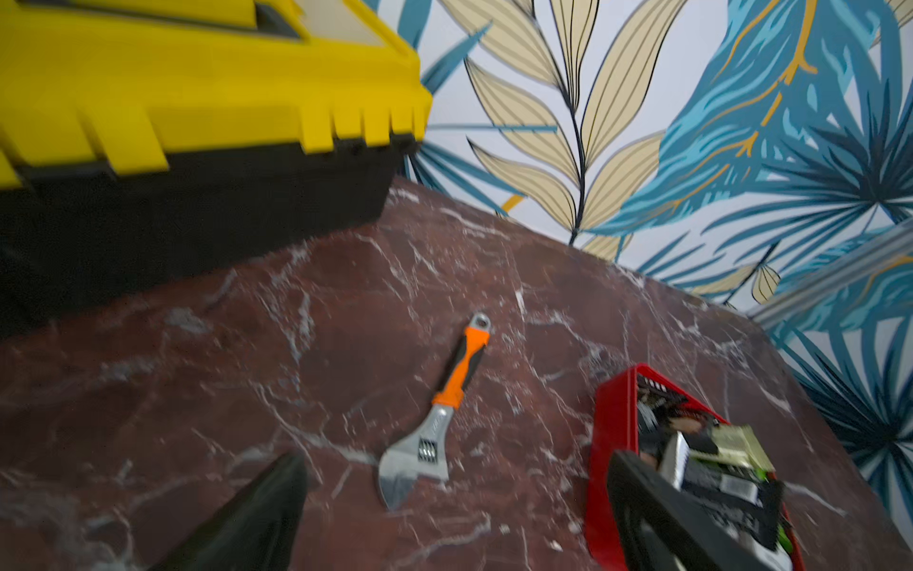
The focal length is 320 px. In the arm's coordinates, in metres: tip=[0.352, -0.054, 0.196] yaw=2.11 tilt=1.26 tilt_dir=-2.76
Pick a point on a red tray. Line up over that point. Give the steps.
Red tray: pixel (616, 393)
Spot straight below the gripper: (339, 545)
Error right in the picture ≈ 0.262 m
Error up in the picture ≈ 0.131 m
Picture right, in the arm's axes = (cos(yaw), sin(yaw)) = (cos(2.11), sin(2.11)) = (-0.513, 0.858)
Picture up, in the arm's axes = (-sin(yaw), cos(yaw)) = (-0.858, -0.513)
Move = error right × picture right + error up × picture up = 0.262 × (-0.513, 0.858) + 0.131 × (-0.858, -0.513) = (-0.247, 0.158) m
New position = tip + move = (0.352, -0.054) + (-0.247, 0.158) = (0.105, 0.104) m
Distance to move = √((-0.247)² + 0.158²) = 0.293 m
Already lined up (within 0.02 m)? 0.293 ≥ 0.02, so no
